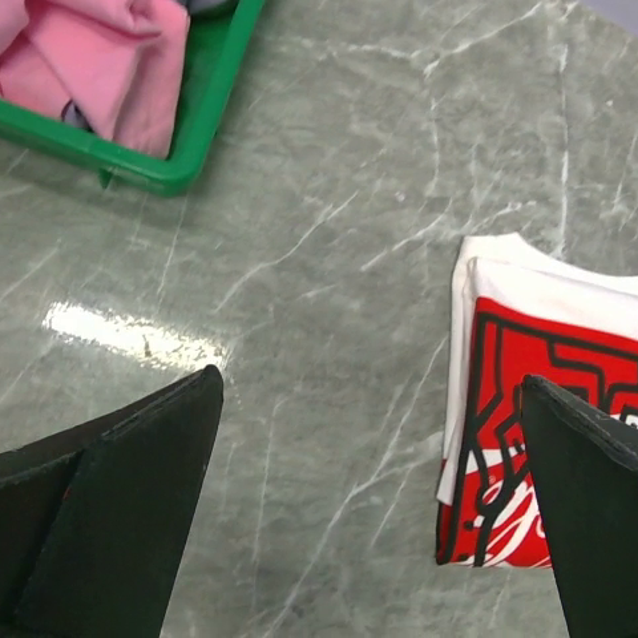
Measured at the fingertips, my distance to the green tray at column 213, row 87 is 0.221 meters.
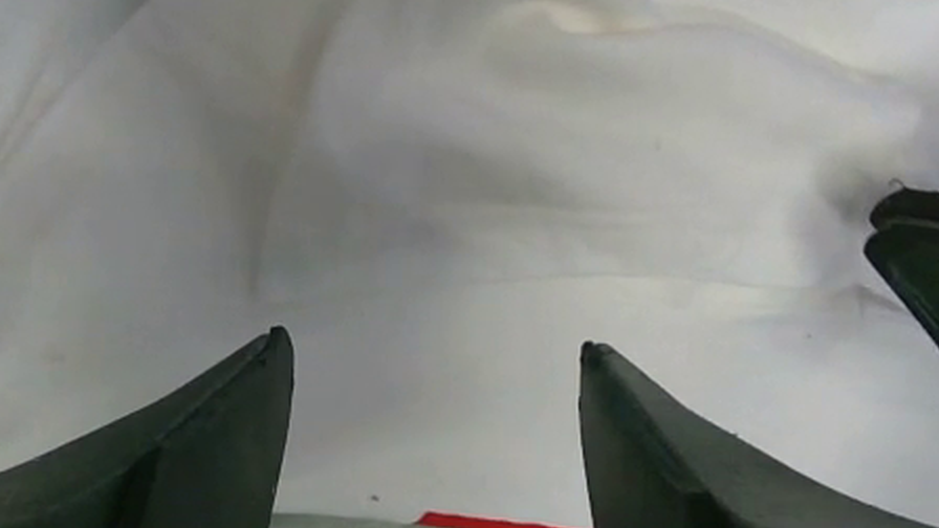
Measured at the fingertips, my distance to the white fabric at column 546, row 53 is 0.096 meters.
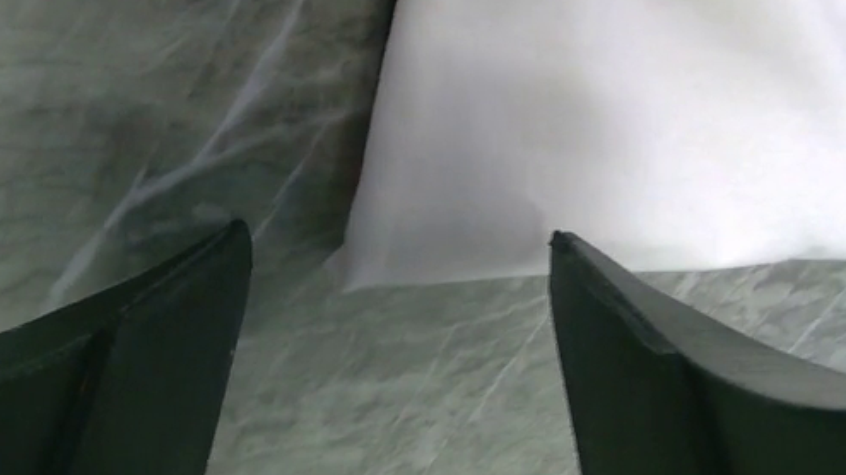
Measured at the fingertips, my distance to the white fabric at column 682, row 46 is 0.085 meters.
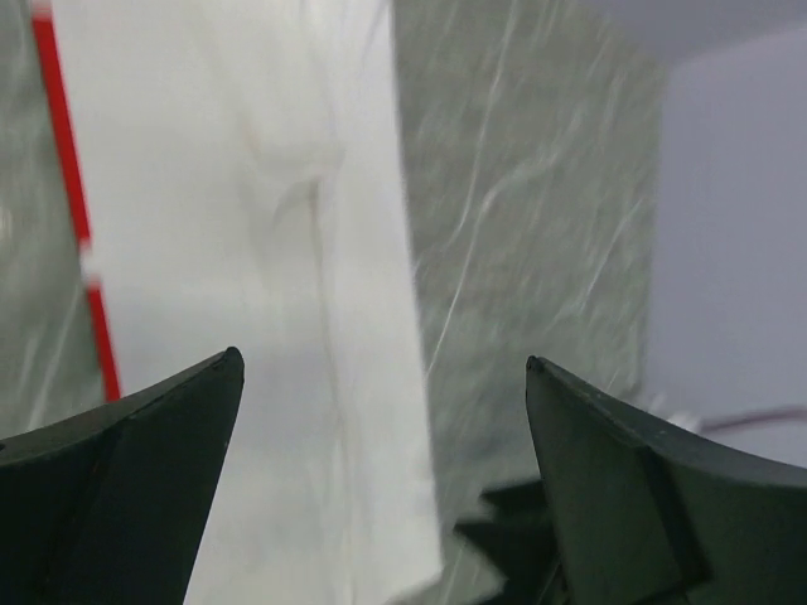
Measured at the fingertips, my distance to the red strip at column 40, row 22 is 0.309 meters.
